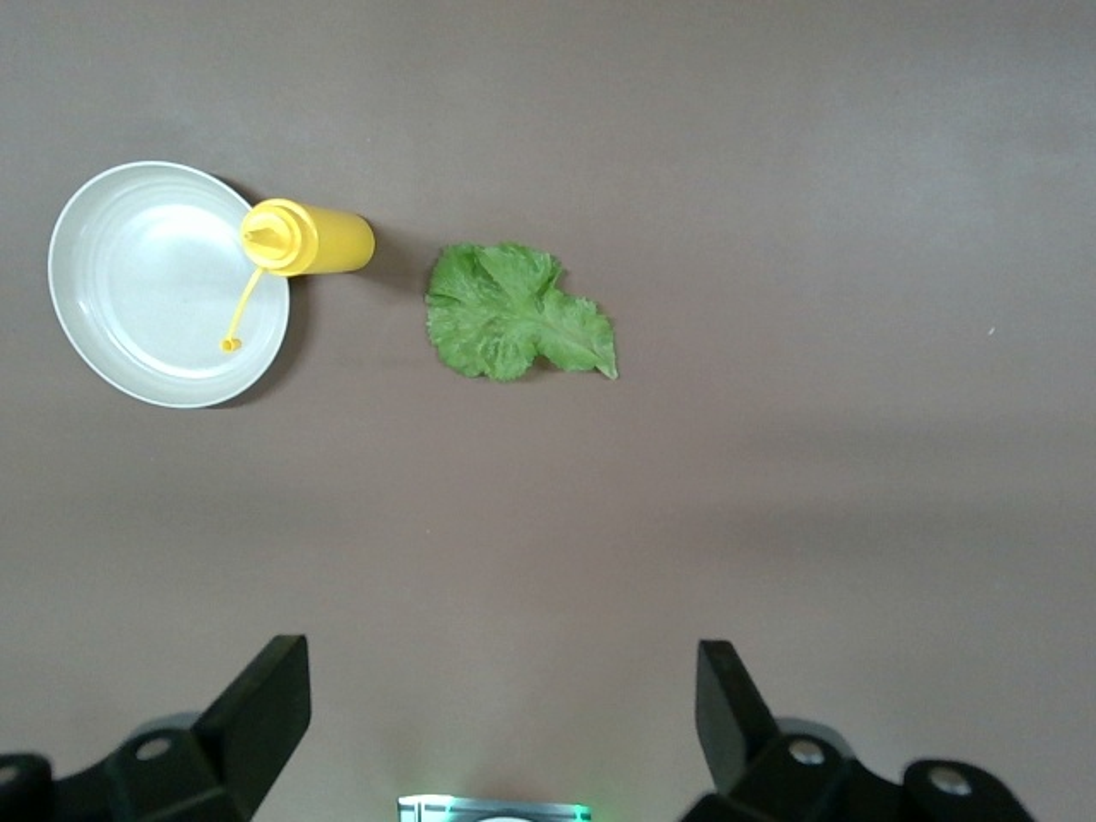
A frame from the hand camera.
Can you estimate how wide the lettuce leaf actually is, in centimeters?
14.4 centimetres
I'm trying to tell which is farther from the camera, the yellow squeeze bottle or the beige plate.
the beige plate
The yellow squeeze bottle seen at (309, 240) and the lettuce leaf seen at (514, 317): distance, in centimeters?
18.1 centimetres
